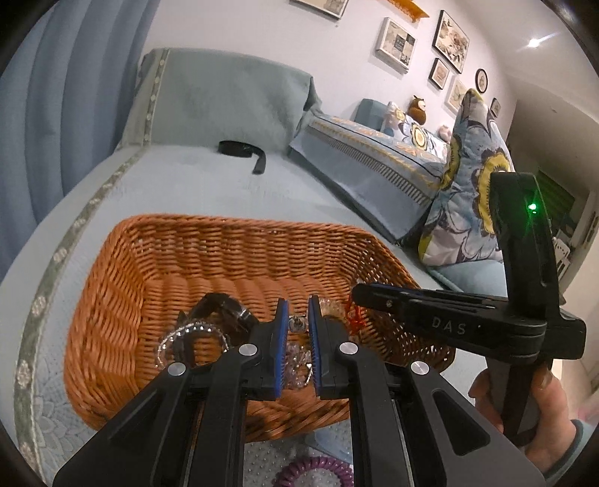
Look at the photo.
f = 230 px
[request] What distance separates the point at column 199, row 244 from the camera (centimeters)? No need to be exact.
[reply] Roughly 21 centimeters
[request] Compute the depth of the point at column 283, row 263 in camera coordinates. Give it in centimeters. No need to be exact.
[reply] Roughly 25 centimeters
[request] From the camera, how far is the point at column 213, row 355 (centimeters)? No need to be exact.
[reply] Roughly 14 centimeters
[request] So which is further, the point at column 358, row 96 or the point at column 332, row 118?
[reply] The point at column 358, row 96
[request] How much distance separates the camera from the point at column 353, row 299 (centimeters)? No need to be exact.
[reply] Roughly 18 centimeters
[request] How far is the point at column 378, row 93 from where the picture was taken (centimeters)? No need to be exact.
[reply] Roughly 116 centimeters
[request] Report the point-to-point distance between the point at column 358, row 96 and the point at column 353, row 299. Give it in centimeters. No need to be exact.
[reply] Roughly 139 centimeters
